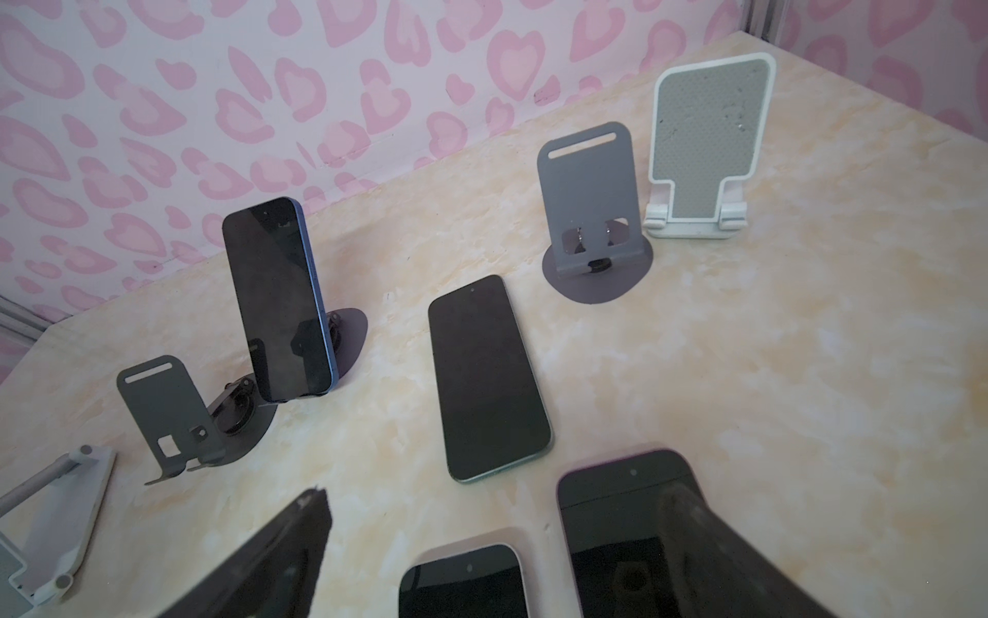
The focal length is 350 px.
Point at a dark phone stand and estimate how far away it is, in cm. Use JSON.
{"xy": [598, 256], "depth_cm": 23.7}
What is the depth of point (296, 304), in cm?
27.2
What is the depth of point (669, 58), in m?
0.46
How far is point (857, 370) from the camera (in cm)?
18.6
